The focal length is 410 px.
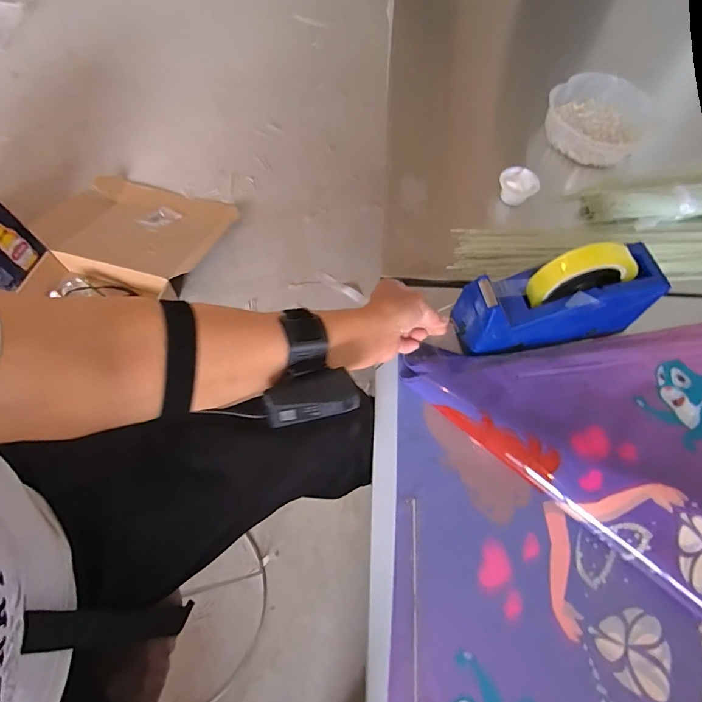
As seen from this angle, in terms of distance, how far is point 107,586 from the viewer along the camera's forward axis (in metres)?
0.334

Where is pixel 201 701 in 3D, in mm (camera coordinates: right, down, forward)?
(-255, 598, 702)

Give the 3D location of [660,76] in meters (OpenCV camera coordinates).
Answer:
(0.730, -0.649, 0.970)

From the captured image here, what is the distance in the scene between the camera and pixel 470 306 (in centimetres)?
45.5

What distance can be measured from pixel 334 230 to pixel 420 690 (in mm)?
990

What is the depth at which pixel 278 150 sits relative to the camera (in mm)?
1330

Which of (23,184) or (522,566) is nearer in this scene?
(522,566)

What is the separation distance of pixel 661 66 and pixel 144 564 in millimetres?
1384

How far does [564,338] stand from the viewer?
1.579ft

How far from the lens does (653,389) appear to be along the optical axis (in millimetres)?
455

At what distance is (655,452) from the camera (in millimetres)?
412

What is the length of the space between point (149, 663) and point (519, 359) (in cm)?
48.2

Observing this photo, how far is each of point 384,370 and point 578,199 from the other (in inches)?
15.37

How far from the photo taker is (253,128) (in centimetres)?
134.6

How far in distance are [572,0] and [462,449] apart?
1.918m

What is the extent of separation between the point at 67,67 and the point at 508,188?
1604mm

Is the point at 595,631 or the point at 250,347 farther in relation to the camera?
the point at 595,631

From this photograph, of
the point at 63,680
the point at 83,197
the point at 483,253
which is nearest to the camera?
the point at 63,680

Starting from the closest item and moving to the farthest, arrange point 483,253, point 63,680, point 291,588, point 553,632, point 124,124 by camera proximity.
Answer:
point 63,680
point 553,632
point 483,253
point 291,588
point 124,124

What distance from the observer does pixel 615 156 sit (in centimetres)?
60.2

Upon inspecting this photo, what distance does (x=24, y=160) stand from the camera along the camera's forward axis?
118.7 cm

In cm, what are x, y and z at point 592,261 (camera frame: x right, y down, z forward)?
(23.6, -8.8, 40.3)

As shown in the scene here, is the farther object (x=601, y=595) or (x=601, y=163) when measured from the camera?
(x=601, y=163)
